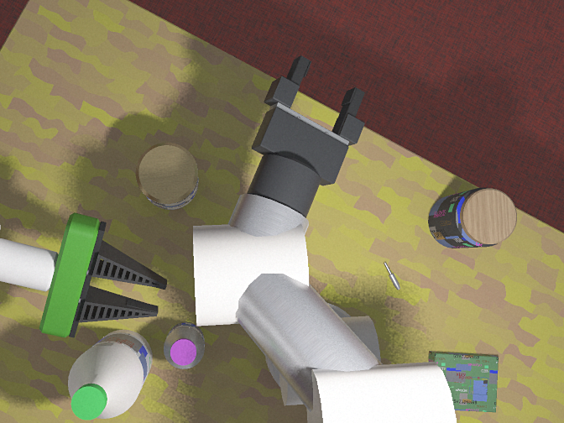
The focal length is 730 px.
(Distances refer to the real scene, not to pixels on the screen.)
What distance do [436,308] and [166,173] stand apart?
0.415 meters

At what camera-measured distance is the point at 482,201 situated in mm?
886

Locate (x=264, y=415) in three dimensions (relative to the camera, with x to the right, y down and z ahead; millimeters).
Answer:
(-23, 270, 974)

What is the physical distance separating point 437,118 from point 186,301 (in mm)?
1053

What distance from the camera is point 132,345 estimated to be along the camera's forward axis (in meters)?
0.845

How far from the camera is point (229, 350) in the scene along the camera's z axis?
975 mm

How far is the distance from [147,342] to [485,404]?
0.456 m

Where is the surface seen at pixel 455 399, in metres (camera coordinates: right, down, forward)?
(0.230, 0.249, 0.976)

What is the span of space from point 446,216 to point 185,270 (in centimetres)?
34.9

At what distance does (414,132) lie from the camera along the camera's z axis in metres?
1.815

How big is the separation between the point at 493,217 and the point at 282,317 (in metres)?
0.352

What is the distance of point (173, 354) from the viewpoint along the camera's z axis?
845 mm

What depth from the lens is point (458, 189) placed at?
1024 millimetres

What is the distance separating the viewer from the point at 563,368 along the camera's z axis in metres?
1.024

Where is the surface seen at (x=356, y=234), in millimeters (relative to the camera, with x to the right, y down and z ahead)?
(101, 32, 1004)

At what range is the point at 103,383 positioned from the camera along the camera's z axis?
0.698 meters

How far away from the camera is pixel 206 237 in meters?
0.700
